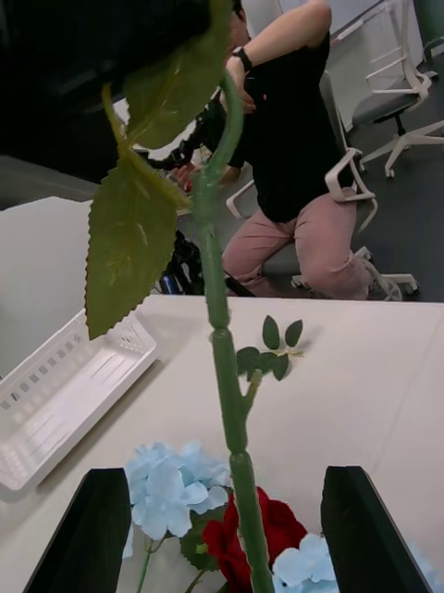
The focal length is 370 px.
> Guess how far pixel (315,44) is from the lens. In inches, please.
40.5 in.
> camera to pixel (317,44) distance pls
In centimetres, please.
103.1 cm.
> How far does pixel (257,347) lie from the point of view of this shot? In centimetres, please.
60.2 cm.
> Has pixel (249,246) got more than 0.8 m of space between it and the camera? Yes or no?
Yes.
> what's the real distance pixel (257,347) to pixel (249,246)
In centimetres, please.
97.3 cm.
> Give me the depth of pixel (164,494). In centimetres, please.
34.2 cm.
